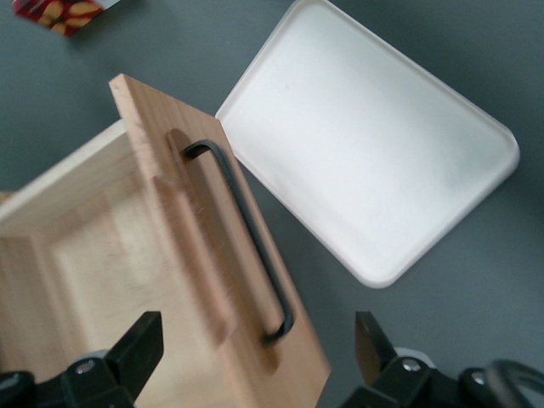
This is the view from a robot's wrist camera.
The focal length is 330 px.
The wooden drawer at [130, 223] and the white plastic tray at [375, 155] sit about 33.2 cm from each other.
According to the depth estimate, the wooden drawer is 35.6 cm from the camera.
